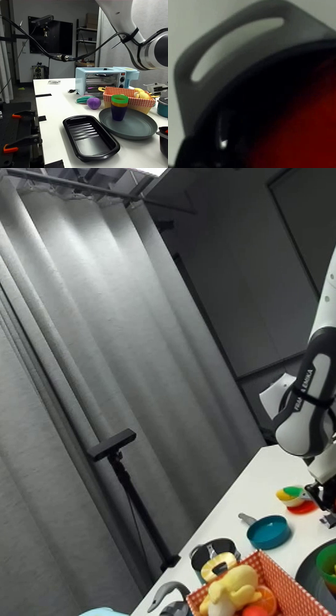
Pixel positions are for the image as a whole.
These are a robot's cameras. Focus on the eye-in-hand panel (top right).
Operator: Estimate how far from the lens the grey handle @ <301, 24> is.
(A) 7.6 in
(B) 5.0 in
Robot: A
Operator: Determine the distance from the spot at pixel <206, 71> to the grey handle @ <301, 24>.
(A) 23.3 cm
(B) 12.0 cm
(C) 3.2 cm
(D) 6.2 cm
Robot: D
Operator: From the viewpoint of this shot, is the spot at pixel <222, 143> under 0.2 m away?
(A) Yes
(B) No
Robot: A
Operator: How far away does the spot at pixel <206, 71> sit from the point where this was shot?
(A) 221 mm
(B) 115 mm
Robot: A
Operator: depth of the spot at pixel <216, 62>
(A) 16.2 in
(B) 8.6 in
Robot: B
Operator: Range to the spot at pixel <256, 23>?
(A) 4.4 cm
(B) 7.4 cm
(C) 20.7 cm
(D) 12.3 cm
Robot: C
